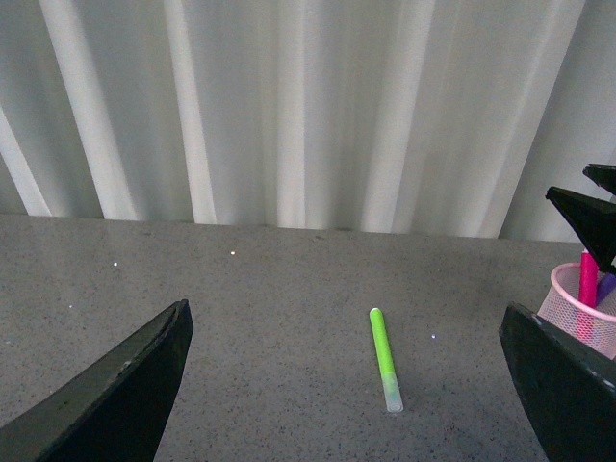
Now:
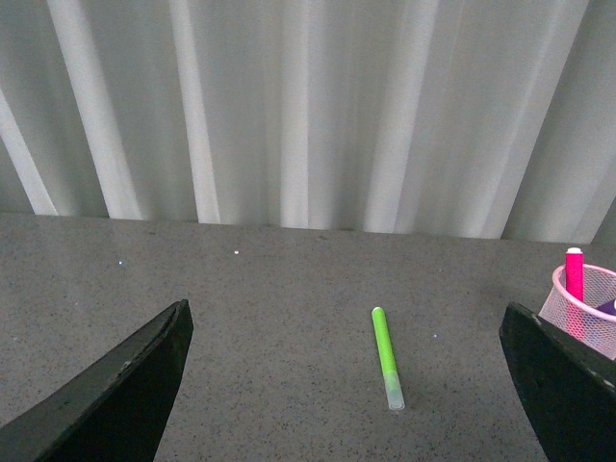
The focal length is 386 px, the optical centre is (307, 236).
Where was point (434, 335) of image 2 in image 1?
[432, 336]
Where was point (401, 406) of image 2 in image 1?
[400, 408]
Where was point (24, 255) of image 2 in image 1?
[17, 257]
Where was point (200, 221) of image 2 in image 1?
[196, 222]
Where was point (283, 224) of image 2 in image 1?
[280, 224]
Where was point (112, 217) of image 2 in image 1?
[106, 217]
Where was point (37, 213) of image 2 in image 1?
[30, 214]
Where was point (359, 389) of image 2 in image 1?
[357, 391]
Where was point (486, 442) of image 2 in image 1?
[485, 444]
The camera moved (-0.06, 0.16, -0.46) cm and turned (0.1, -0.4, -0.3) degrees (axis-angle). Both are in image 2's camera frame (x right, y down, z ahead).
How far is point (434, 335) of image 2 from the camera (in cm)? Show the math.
Match in image 1: (432, 336)
Lens distortion: small
With the camera's turn undone = (432, 336) rotated by (-0.1, 0.4, 0.3) degrees = (435, 338)
Shift in y = 338 − 335 = 3 px, too small to triangulate
Depth ≈ 45.7 cm
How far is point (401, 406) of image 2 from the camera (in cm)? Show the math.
Match in image 1: (400, 408)
Lens distortion: small
With the camera's turn undone = (400, 408) rotated by (-0.1, 0.4, 0.3) degrees = (402, 410)
Shift in y = 410 − 406 = 4 px, too small to triangulate
Depth ≈ 37.1 cm
